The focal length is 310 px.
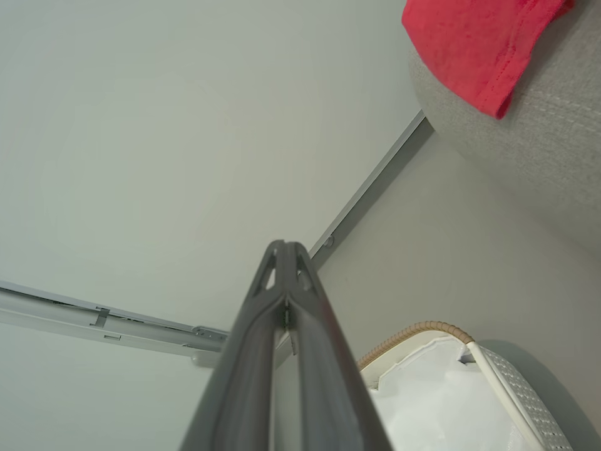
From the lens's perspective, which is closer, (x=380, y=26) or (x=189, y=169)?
(x=380, y=26)

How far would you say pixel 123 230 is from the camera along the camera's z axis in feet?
2.153

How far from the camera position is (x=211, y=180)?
64.0cm

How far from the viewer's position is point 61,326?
634 millimetres

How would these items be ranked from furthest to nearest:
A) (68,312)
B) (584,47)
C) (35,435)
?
(68,312)
(35,435)
(584,47)

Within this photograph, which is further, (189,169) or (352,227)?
(352,227)

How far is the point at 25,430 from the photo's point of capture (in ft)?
1.555

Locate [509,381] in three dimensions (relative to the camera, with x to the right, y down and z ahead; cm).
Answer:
(20.9, 15.7, 31.8)

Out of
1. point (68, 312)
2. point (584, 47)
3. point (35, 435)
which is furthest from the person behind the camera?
point (68, 312)

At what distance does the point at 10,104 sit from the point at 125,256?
371 mm

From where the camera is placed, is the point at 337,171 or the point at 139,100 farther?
the point at 337,171

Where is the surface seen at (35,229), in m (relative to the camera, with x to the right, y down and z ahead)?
(-0.563, 0.009, 0.598)

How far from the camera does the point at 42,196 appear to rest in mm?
564

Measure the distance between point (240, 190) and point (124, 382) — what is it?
0.490 meters

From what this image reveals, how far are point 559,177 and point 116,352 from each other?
81.4cm

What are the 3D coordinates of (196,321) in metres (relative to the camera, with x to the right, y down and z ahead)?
(-0.302, 0.282, 0.874)

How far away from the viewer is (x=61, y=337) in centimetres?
61.8

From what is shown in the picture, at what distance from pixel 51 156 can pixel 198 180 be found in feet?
0.894

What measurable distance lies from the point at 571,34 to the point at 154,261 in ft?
2.537

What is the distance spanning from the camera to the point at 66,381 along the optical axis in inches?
22.29

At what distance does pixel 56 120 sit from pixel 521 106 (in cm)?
65.4

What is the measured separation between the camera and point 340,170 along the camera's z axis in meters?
0.695

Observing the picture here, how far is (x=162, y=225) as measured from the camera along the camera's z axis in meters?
0.674
